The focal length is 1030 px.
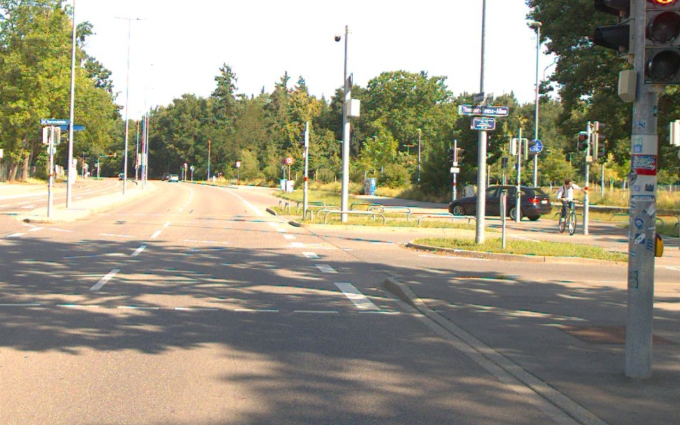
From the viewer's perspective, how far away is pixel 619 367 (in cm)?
856

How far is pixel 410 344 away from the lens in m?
9.71

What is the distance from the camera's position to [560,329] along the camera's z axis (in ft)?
34.9

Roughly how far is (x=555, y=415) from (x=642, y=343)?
3206 mm

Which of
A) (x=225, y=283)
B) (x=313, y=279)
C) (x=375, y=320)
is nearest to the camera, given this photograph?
(x=375, y=320)

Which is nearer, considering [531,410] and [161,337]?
[531,410]

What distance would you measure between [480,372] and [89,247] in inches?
577

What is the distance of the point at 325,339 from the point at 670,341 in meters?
3.27

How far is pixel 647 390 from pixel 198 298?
255 inches

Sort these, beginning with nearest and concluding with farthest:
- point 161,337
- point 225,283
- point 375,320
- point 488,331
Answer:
point 161,337 → point 488,331 → point 375,320 → point 225,283

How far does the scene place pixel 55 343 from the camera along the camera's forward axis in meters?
9.09

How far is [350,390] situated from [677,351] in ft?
11.6

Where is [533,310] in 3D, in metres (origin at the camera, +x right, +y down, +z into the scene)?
(2.21, 1.07, 12.08)

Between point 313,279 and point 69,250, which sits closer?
point 313,279

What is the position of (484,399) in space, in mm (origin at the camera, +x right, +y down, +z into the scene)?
(987, 1227, 7262)

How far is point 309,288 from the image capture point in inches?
564

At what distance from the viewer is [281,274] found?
53.3 feet

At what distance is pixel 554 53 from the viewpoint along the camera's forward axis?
56.0 metres

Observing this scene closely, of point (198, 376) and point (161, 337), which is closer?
point (198, 376)

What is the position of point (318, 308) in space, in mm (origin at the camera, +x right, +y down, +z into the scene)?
(-249, 1066, 12106)

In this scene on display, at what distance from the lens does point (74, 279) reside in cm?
1468

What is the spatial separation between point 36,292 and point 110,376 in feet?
18.4

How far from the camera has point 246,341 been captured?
31.5 ft
